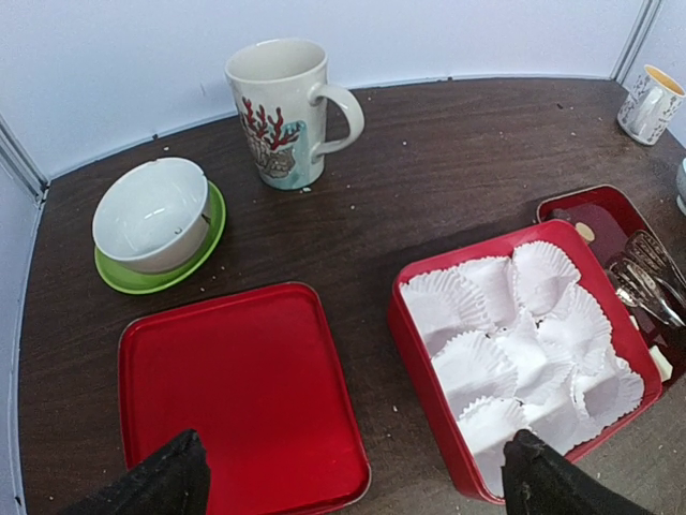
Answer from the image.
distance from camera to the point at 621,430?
about 243 mm
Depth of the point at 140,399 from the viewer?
about 258 mm
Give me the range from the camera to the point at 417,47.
about 478 mm
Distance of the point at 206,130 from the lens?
about 439 mm
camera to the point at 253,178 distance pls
about 388 mm
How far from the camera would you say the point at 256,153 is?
about 342 mm
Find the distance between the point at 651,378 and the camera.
about 219 mm
